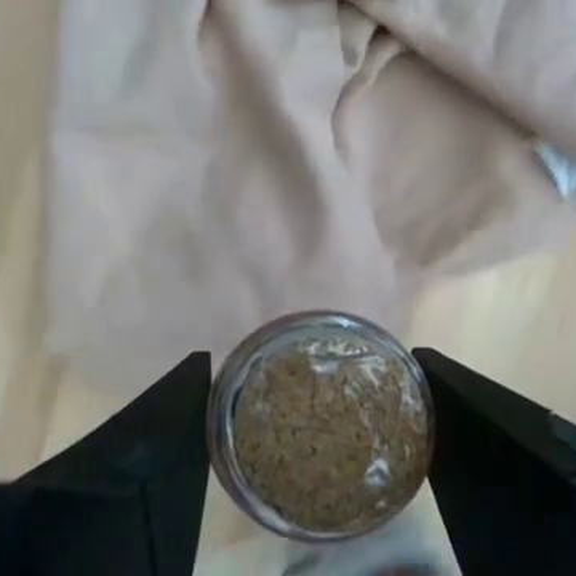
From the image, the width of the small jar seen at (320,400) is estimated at 4 cm.
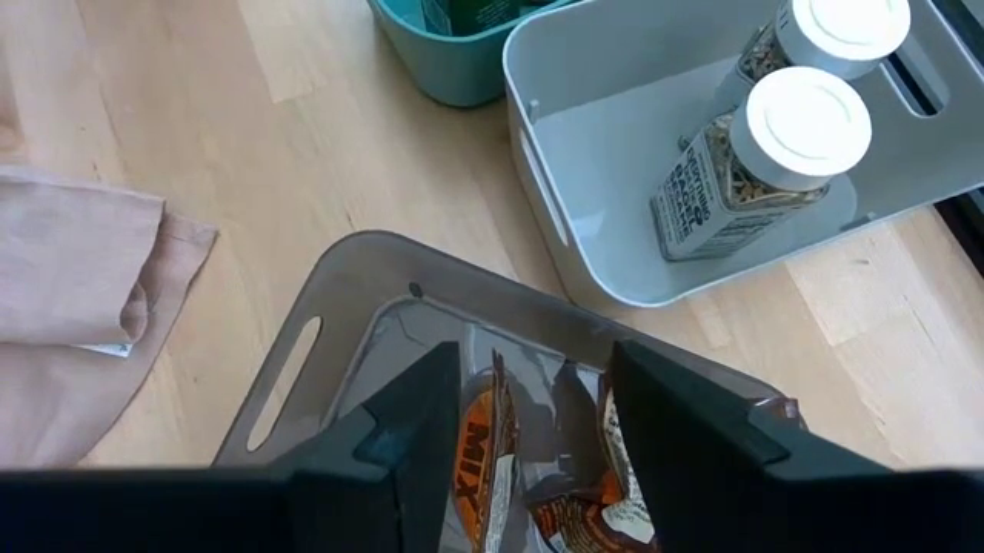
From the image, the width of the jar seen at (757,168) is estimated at 5 cm.
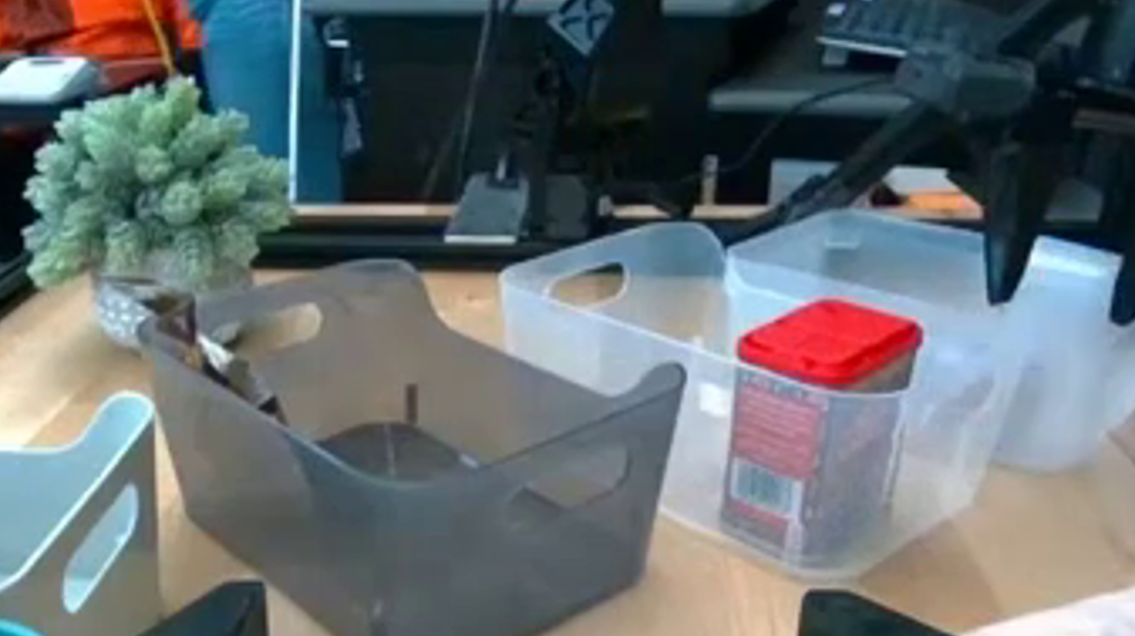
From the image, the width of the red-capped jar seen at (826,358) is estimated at 6 cm.
